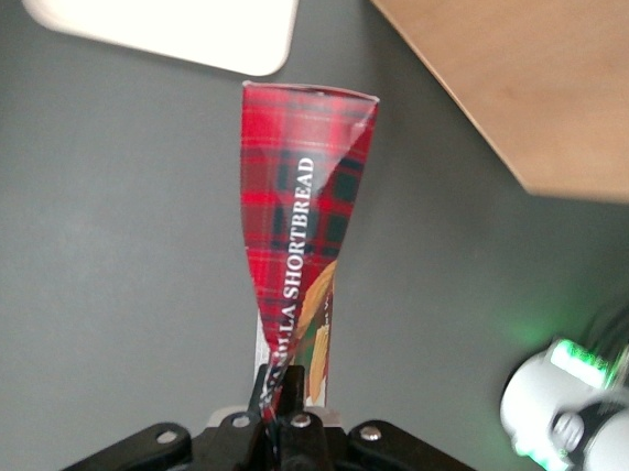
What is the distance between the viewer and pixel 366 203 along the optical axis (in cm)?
55.3

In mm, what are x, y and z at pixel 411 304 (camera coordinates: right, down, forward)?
(135, 96, 595)

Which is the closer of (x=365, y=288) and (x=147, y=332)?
(x=147, y=332)

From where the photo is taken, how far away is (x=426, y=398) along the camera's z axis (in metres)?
0.629

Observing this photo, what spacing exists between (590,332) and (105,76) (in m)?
0.778

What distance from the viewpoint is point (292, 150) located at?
0.402ft

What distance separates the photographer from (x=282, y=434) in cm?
10.8

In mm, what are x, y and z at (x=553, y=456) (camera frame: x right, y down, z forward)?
(328, 303, 578)

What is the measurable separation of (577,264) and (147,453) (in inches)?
27.86

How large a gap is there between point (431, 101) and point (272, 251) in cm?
48.8

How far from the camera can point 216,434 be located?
4.35 inches

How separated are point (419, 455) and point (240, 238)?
442 mm

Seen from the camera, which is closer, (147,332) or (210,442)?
(210,442)

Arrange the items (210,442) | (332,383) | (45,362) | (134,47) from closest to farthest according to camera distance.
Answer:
(210,442) < (134,47) < (45,362) < (332,383)

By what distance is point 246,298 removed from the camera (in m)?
0.536

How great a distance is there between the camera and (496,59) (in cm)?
43.1

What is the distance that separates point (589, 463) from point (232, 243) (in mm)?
518

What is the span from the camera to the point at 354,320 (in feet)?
1.895

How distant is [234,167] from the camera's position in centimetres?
50.7

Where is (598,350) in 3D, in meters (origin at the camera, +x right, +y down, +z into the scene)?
(0.463, 0.188, 0.692)

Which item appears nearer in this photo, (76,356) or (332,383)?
(76,356)

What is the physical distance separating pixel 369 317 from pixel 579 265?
0.345 metres

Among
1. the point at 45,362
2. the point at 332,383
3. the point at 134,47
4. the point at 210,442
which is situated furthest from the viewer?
the point at 332,383
